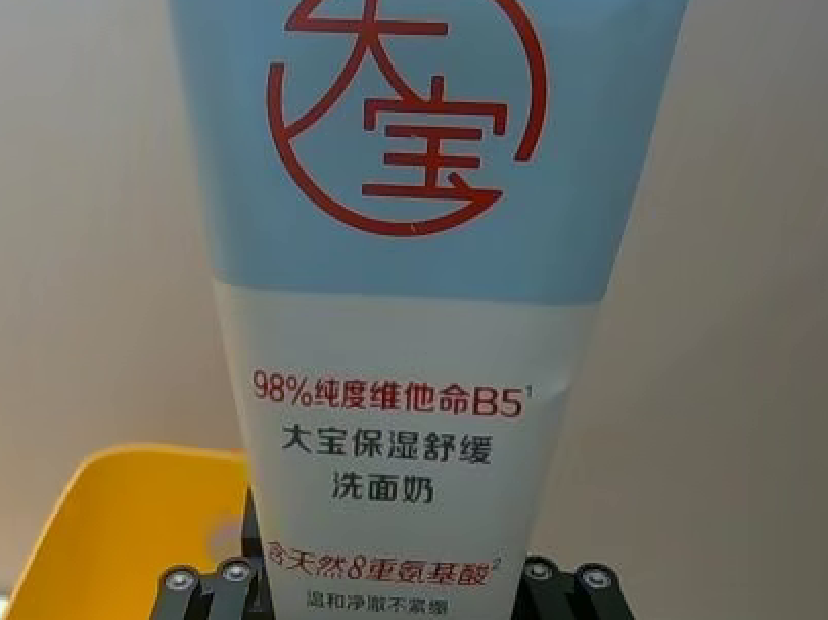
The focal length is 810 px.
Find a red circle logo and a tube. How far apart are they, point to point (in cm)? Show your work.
Red circle logo: at (432, 125), depth ≈ 8.5 cm
Tube: at (426, 43), depth ≈ 8.1 cm
Difference in the image plane ≈ 0.7 cm
Depth difference = 8.5 − 8.1 = 0.4 cm
Total distance = √(difference in the image plane² + depth difference²) = √(0.7² + 0.4²) = 0.8 cm
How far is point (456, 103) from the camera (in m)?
0.084
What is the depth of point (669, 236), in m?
0.400
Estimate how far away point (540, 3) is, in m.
0.078
